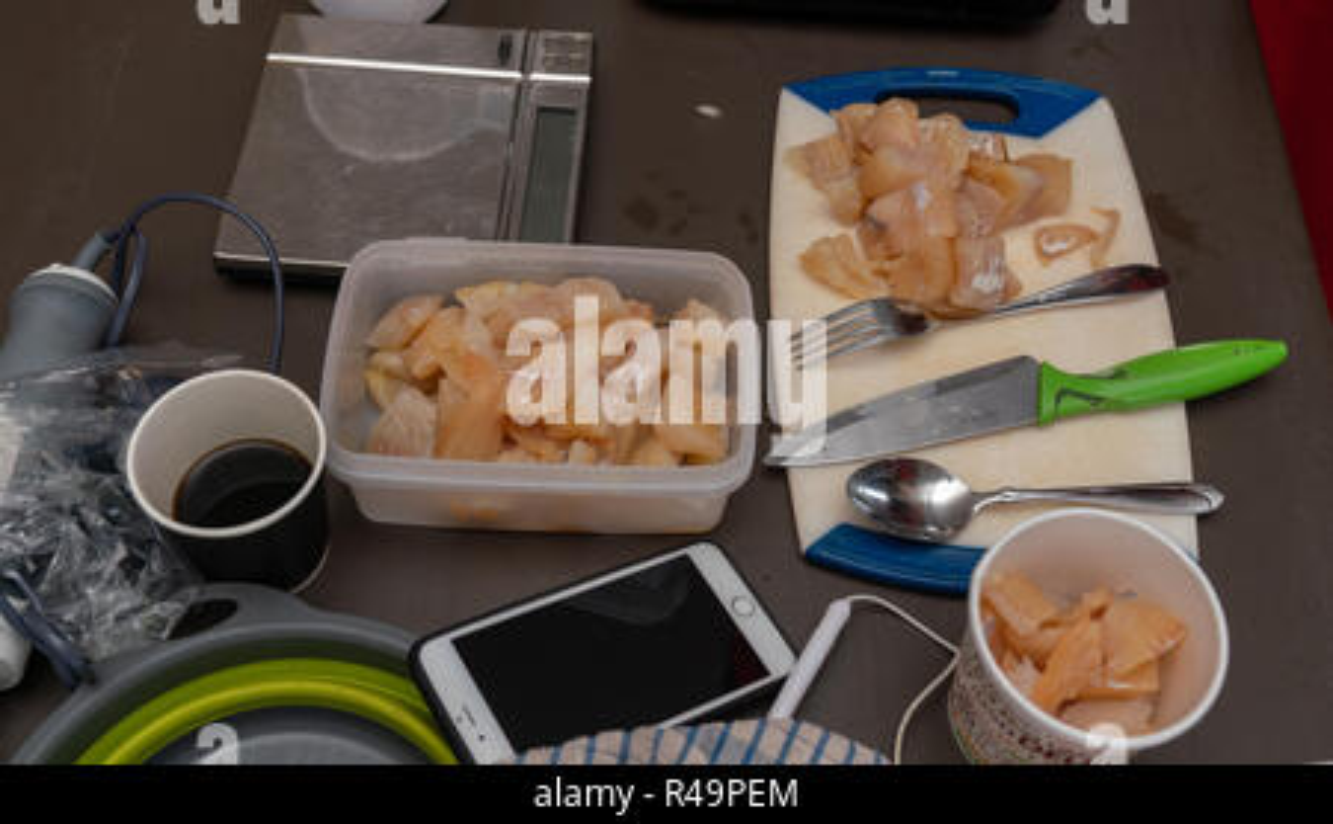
Question: Actual length of the white smartphone, please. [cm] Round it.
Answer: 15 cm

Question: Which spans more at its longest, the stainless steel fork or the knife with green handle?
Answer: the knife with green handle

Question: How long is the plastic food container in actual size in cm? Round it.
Answer: 20 cm

Question: Pick the farther one: the green collapsible bowl at pixel 250,695 or the stainless steel fork.
Answer: the stainless steel fork

Question: How broad is the white smartphone in cm? Round it.
Answer: 6 cm

